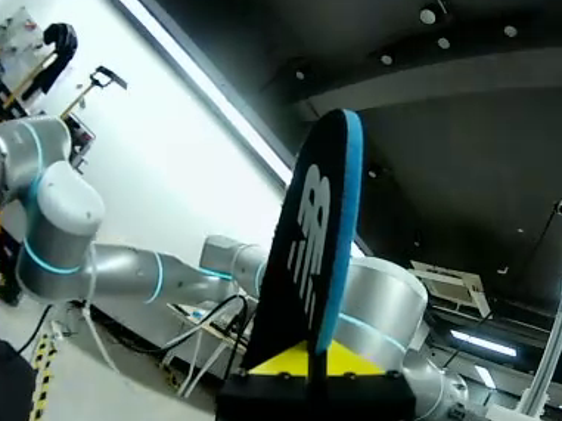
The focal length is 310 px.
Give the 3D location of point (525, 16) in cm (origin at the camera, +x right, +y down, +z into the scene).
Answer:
(151.7, -131.5, 123.9)

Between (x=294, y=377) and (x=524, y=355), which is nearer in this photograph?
(x=294, y=377)

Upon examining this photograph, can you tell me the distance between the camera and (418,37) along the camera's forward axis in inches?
75.78

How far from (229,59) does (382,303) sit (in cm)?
300.5

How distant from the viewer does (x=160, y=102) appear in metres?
2.782

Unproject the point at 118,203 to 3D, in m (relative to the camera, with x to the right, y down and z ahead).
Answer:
(-1.544, -0.091, 2.669)

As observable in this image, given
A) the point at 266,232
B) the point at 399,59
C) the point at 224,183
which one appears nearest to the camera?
the point at 399,59

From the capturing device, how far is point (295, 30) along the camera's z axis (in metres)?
2.574

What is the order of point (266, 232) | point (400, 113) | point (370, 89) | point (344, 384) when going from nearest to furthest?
1. point (344, 384)
2. point (370, 89)
3. point (400, 113)
4. point (266, 232)

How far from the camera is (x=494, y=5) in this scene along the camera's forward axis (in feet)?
4.407

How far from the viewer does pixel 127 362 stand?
2358 mm

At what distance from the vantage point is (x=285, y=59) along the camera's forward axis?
2952 mm

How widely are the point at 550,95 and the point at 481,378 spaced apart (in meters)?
4.825

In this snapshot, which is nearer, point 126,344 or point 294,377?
point 294,377

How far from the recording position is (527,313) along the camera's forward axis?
3.222 meters

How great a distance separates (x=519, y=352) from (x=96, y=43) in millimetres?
6726

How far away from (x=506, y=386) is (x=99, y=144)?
6654 millimetres

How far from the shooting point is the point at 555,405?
9.192 feet

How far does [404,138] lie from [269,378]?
314.2 cm

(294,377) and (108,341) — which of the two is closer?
(294,377)

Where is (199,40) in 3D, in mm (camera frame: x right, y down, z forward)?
(-816, -1638, 2621)

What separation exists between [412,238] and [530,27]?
3.247m

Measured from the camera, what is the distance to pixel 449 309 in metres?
3.975
